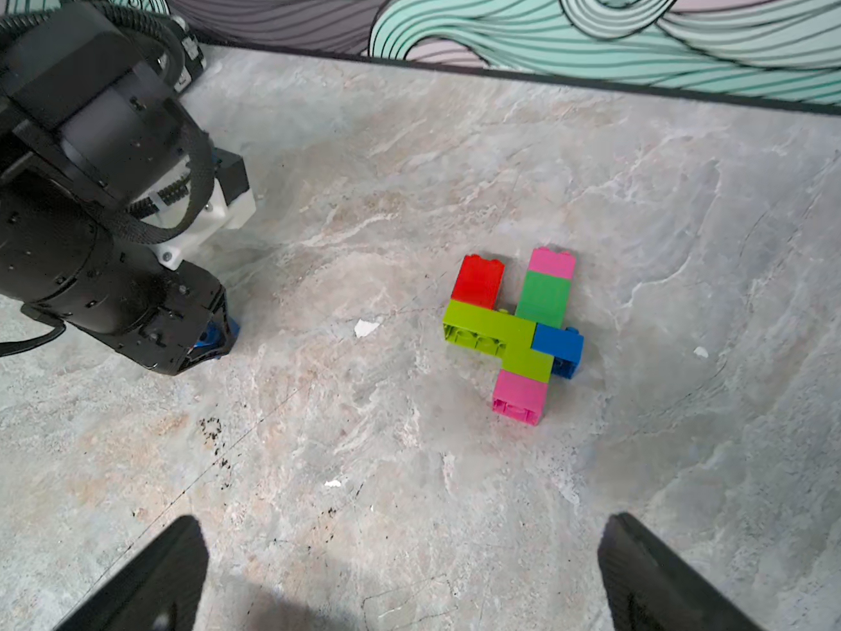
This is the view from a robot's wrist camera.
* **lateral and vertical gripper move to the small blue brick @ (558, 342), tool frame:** Right 11.3 cm / down 7.6 cm.
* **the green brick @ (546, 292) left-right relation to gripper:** Right.
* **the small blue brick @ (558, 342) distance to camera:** 30.2 cm.
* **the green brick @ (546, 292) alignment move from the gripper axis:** Right 11.1 cm / down 5.6 cm.
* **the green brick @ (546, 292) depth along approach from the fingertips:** 22.7 cm.
